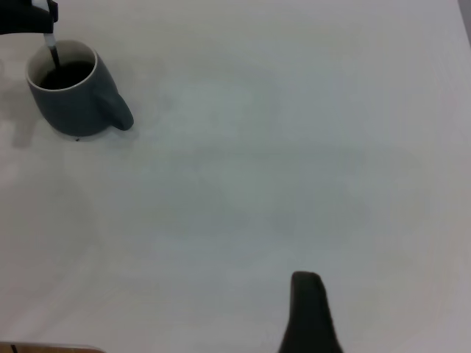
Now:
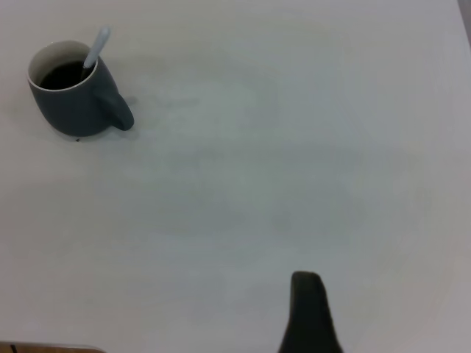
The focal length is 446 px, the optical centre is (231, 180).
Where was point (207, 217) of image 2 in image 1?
[206, 217]
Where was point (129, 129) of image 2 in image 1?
[128, 128]
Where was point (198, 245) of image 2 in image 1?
[197, 245]
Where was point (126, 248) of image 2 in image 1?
[125, 248]
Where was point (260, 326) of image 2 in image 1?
[259, 326]
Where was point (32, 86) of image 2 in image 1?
[31, 86]
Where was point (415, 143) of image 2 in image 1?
[414, 143]
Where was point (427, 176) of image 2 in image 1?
[426, 175]
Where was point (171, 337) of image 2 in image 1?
[170, 336]
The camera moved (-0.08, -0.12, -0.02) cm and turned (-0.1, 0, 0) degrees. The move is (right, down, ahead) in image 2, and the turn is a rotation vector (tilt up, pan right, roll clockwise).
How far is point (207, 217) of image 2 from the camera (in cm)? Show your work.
Same point in image 1: (206, 217)
Lens distortion: small
Without the rotation = (206, 217) rotated by (0.1, 0, 0) degrees = (206, 216)
Shift in x = 206 - 207 = -1 px, too small to triangulate
Estimated depth ≈ 51.4 cm
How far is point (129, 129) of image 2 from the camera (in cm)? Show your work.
Same point in image 1: (128, 128)
Lens distortion: small
Without the rotation = (128, 128) rotated by (0.1, 0, 0) degrees = (128, 127)
Shift in y = 127 - 129 = -2 px, too small to triangulate
Estimated depth ≈ 57.4 cm
